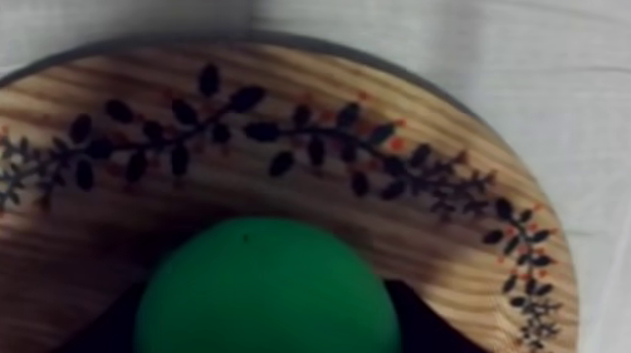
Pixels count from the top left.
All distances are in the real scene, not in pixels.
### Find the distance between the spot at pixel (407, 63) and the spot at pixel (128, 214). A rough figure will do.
Best guess: 8 cm.

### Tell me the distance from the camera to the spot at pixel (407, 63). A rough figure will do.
Its depth is about 13 cm.

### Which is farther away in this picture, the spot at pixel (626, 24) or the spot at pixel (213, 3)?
The spot at pixel (626, 24) is deeper.

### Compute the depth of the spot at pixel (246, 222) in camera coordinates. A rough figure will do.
It's roughly 11 cm from the lens.

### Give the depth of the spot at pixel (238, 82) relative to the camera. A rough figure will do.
11 cm, roughly.

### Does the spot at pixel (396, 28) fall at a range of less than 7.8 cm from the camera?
No.

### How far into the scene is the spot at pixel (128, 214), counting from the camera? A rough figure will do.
Around 12 cm.

